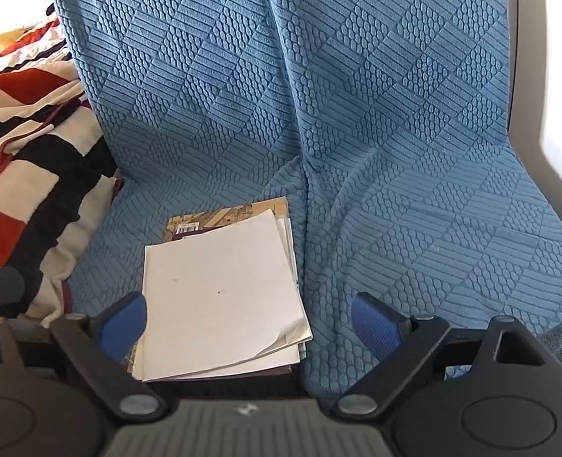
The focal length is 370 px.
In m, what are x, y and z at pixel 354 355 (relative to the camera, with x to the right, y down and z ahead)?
(0.075, 0.128, 0.355)

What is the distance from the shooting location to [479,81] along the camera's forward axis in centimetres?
48.6

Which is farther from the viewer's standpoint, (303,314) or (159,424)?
(303,314)

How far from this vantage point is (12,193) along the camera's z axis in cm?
46.3

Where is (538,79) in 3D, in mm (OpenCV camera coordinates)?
(468, -256, 509)

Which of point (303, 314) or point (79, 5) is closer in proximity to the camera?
point (303, 314)

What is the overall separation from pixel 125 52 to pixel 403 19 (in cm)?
43.9

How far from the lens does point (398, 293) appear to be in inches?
15.58

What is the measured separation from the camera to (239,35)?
1.627 ft

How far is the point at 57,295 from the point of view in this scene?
46.9 cm

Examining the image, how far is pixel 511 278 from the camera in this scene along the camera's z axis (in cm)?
37.0

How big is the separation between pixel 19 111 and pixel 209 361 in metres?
0.649

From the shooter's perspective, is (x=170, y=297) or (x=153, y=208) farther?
(x=153, y=208)

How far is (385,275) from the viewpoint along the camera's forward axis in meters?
0.418

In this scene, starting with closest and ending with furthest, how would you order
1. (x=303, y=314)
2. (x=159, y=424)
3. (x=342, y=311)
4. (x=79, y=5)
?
1. (x=159, y=424)
2. (x=303, y=314)
3. (x=342, y=311)
4. (x=79, y=5)

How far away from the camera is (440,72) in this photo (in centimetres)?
49.0

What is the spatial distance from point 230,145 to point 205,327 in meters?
0.353

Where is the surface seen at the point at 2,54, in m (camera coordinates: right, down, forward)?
(-1.171, -0.736, 1.123)

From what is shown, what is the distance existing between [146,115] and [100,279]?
0.960 feet

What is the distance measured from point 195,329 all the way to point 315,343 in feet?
0.407

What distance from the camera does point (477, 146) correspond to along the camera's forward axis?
0.549m

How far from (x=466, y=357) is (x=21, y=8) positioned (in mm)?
2132

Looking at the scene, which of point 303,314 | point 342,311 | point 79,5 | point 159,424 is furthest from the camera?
point 79,5
